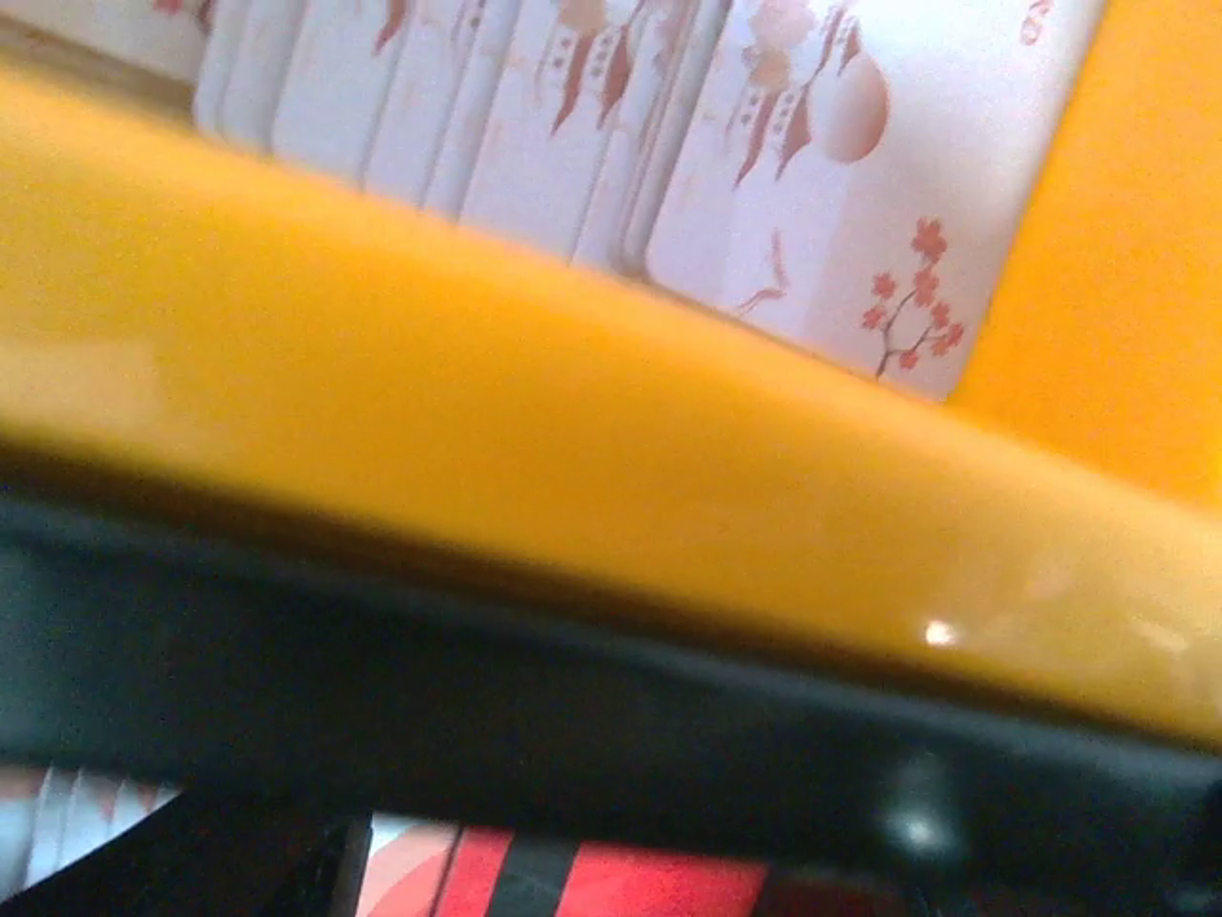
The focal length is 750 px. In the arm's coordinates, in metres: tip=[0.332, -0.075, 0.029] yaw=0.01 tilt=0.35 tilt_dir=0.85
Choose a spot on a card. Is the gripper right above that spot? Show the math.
Card: at (333, 75)
Spot straight below the gripper: (596, 698)
Gap right in the image ≈ -0.029 m
Gap up in the image ≈ 0.079 m
Image right, in the arm's axes = (cos(yaw), sin(yaw)) = (cos(0.01), sin(0.01)) = (1.000, 0.010)
Image up, in the arm's axes = (-sin(yaw), cos(yaw)) = (-0.010, 1.000)
Move = gap right · image right + gap up · image up = -0.029 · (1.000, 0.010) + 0.079 · (-0.010, 1.000) = (-0.030, 0.079) m
Goal = tip + move = (0.332, -0.075) + (-0.030, 0.079) = (0.302, 0.004) m
Length of the move = √((-0.030)² + 0.079²) = 0.085 m
Lined up (within 0.02 m)? 0.085 ≥ 0.02, so no
